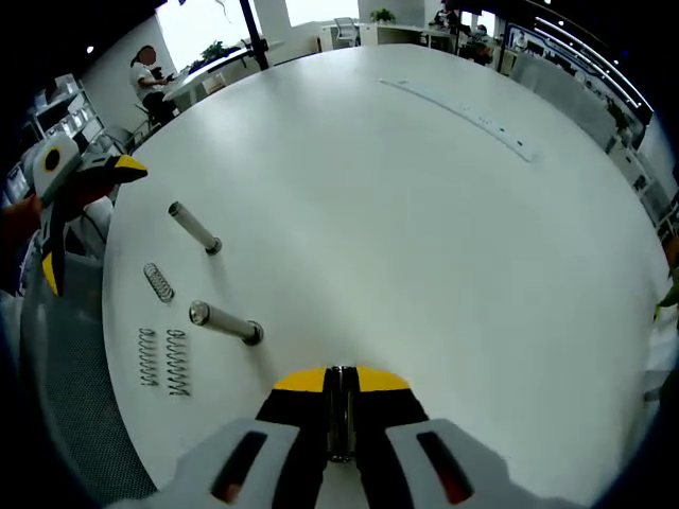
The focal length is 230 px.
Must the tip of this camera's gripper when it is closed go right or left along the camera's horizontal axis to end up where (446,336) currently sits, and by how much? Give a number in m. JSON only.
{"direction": "right", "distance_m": 0.061}

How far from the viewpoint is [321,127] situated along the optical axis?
23.9 cm

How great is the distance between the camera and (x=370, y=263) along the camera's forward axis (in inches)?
6.03

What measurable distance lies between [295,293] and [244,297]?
4.0 centimetres

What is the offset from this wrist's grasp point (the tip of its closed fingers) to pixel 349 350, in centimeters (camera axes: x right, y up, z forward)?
(0.0, 0.9, 0.4)

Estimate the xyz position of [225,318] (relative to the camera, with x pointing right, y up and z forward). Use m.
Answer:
(-0.060, -0.028, 0.100)

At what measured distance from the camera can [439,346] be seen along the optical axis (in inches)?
4.87

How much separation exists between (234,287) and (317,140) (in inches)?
7.15

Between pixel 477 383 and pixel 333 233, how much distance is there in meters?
0.148

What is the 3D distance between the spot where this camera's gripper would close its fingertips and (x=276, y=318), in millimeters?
57

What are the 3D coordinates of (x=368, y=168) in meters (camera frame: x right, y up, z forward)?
(0.024, 0.090, 0.196)

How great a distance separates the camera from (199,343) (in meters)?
0.137

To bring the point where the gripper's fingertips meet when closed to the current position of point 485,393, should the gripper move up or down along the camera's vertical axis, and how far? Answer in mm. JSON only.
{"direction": "down", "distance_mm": 23}

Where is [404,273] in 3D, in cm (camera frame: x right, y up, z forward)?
(4.2, -0.7, 14.8)

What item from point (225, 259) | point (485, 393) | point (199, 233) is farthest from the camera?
point (225, 259)

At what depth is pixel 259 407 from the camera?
116mm

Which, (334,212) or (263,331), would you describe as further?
(334,212)

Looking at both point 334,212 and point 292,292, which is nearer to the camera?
point 292,292

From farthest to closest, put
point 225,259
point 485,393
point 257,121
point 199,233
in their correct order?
point 257,121 → point 225,259 → point 199,233 → point 485,393

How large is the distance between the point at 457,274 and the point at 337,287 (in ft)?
0.278

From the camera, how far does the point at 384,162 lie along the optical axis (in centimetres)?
19.8

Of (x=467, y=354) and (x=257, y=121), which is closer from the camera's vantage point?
(x=467, y=354)

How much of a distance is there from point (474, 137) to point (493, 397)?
0.281 metres

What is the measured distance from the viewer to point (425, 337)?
0.127 meters

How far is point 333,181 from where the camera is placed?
7.54 inches

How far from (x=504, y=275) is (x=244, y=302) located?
195 mm

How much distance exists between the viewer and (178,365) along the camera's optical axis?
0.129 metres
